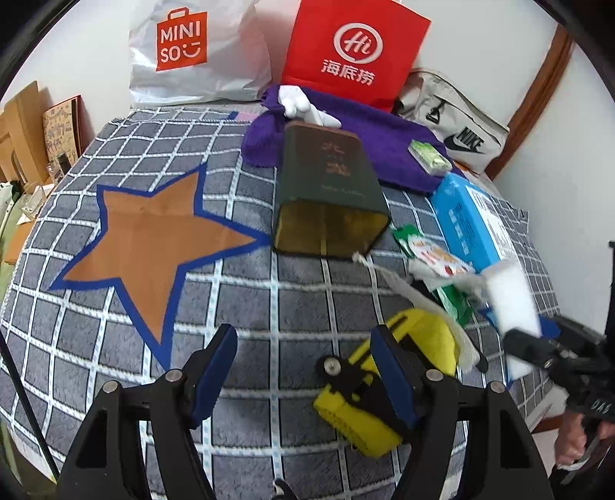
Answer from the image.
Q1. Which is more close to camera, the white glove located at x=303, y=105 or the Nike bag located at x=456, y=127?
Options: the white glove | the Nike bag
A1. the white glove

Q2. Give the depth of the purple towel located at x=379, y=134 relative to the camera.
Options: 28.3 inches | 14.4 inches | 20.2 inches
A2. 14.4 inches

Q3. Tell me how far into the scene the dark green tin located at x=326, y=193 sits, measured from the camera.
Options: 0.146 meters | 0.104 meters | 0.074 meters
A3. 0.146 meters

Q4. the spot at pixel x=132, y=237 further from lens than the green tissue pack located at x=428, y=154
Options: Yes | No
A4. No

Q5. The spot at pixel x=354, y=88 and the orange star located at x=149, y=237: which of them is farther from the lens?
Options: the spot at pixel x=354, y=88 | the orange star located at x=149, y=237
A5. the spot at pixel x=354, y=88

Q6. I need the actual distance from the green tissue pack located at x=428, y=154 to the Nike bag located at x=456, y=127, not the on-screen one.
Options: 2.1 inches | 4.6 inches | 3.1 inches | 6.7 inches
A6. 6.7 inches

